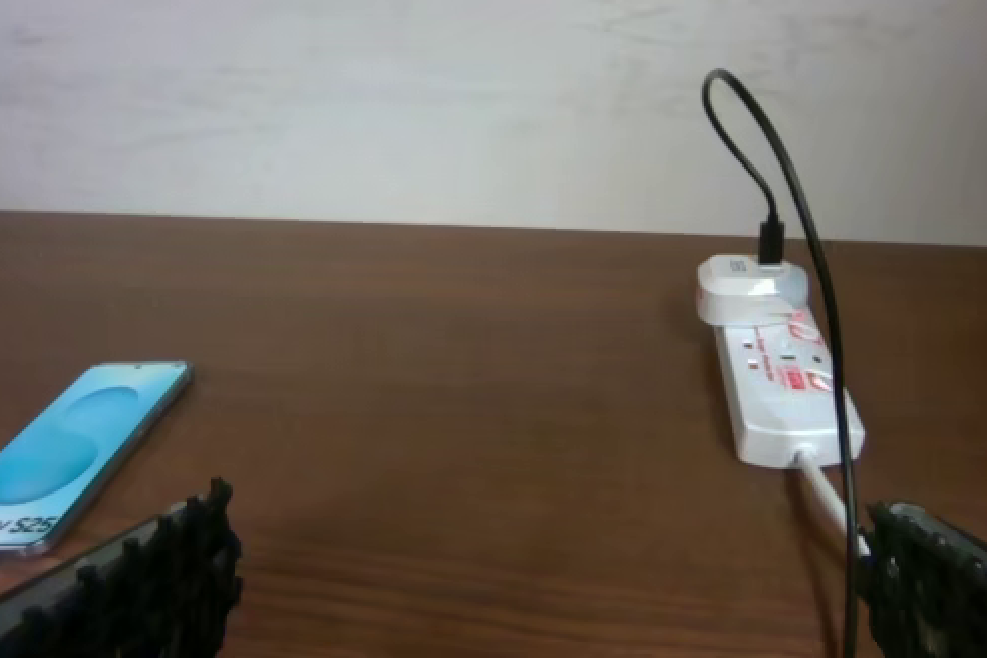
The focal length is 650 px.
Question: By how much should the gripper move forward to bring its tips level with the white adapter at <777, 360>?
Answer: 26.7 cm

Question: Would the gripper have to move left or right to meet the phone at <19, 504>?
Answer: Left

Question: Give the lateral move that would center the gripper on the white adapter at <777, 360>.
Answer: 13.4 cm to the right

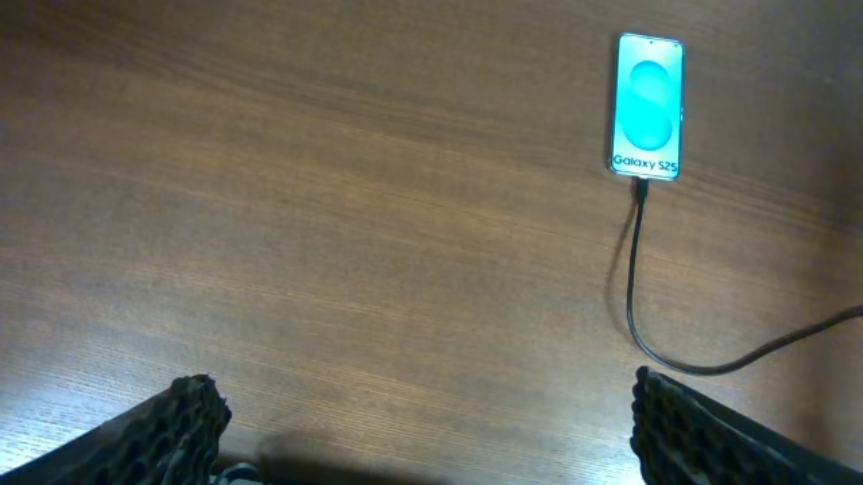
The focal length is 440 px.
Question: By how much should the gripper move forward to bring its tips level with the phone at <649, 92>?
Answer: 38.7 cm

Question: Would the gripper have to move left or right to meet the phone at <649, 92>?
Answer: Right

